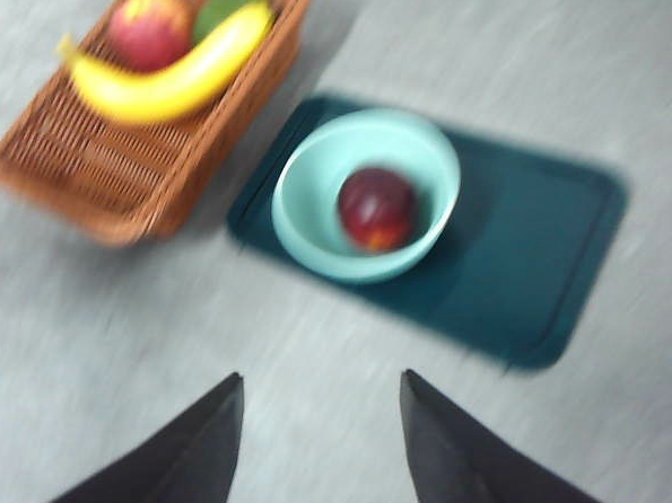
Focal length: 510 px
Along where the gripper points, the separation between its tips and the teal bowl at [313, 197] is 0.265 metres.
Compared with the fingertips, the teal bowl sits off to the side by 0.005 metres left.
